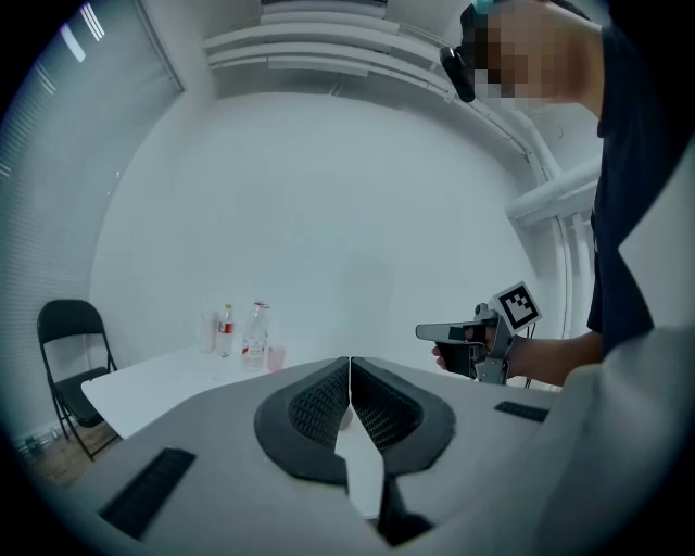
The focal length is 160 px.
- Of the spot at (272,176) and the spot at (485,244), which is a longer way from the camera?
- The spot at (485,244).
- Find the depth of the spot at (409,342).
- About 78.4 centimetres.
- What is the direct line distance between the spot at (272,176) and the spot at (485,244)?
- About 142.5 centimetres.
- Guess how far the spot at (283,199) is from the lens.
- About 77.0 centimetres.
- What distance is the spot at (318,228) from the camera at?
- About 77.8 centimetres.
